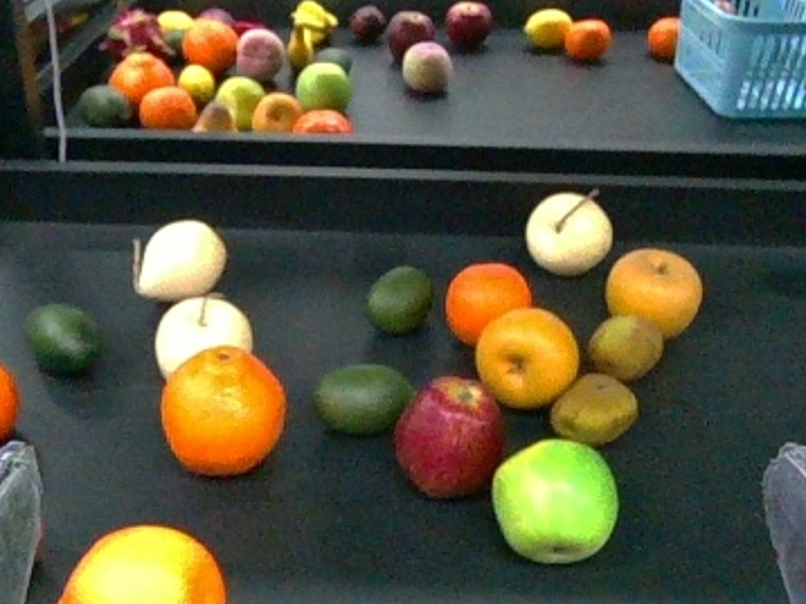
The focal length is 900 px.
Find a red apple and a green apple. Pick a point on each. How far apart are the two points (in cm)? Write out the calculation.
Red apple: at (449, 436), depth ≈ 64.9 cm
Green apple: at (554, 492), depth ≈ 59.3 cm
Offset across the image ≈ 6.8 cm
Depth offset = 64.9 − 59.3 = 5.6 cm
Distance = √(offset across the image² + depth offset²) = √(6.8² + 5.6²) = 8.8 cm
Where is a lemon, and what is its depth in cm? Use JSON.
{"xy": [550, 25], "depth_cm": 176.8}
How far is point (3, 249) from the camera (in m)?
1.018
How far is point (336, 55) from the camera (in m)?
1.639
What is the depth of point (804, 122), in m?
1.424
